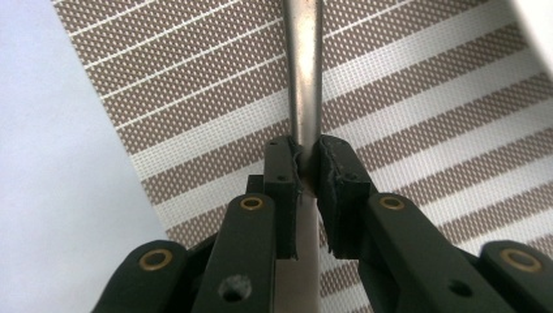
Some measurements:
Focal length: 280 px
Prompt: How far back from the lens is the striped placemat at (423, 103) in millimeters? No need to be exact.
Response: 114 mm.

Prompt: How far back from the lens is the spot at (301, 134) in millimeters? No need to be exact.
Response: 95 mm.

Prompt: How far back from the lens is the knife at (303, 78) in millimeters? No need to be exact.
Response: 91 mm.

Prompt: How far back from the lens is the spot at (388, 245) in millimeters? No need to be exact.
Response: 60 mm.

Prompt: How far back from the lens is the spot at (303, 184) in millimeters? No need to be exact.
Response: 95 mm.

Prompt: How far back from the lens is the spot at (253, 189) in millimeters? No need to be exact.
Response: 82 mm.

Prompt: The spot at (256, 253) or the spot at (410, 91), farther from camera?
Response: The spot at (410, 91).

